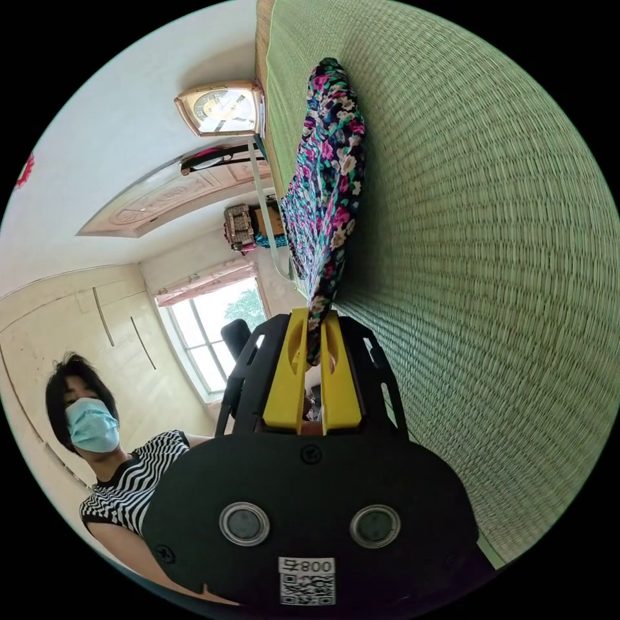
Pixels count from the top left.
**Question:** What is the distance between the camera and the surface at x=237, y=288 in m? No need to be exact.
**Answer:** 3.1 m.

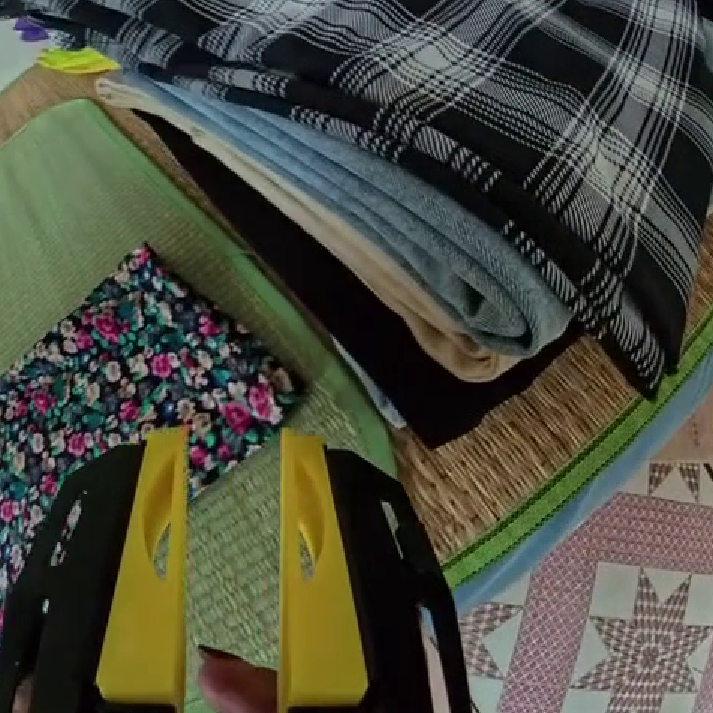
**Question:** What is the distance between the camera and the surface at x=244, y=128 in m? No need to be exact.
**Answer:** 0.2 m.

